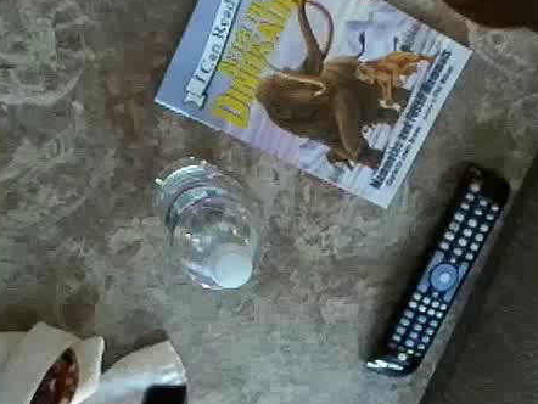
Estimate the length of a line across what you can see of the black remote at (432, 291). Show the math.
Actual size: about 21.4 cm
Edge pixels: (390, 374), (493, 173)
Size in the image = sqrt((493 - 390)^2 + (374 - 173)^2) = 226 px
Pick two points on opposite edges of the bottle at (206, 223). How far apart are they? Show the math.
Actual size: about 6.9 cm
Edge pixels: (171, 236), (253, 208)
Size in the image = sqrt((253 - 171)^2 + (236 - 208)^2) = 87 px
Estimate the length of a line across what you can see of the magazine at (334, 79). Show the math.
Actual size: about 22.7 cm
Edge pixels: (195, 9), (430, 127)
Size in the image = sqrt((430 - 195)^2 + (127 - 9)^2) = 263 px
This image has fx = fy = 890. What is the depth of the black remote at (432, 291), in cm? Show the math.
Depth = focal length * actual size / size in the image = 890 * 21.4 / 226 = 84.3 cm
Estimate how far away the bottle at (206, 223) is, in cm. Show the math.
Depth = focal length * actual size / size in the image = 890 * 6.9 / 87 = 70.6 cm
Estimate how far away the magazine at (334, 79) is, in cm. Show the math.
Depth = focal length * actual size / size in the image = 890 * 22.7 / 263 = 76.8 cm
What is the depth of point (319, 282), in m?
0.819
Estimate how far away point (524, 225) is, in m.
0.838
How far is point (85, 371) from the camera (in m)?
0.758
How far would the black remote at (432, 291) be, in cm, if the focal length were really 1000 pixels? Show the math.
Depth = focal length * actual size / size in the image = 1000 * 21.4 / 226 = 94.7 cm
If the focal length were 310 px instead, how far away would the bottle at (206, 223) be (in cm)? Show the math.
Depth = focal length * actual size / size in the image = 310 * 6.9 / 87 = 24.6 cm
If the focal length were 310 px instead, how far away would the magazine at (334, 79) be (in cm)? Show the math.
Depth = focal length * actual size / size in the image = 310 * 22.7 / 263 = 26.8 cm
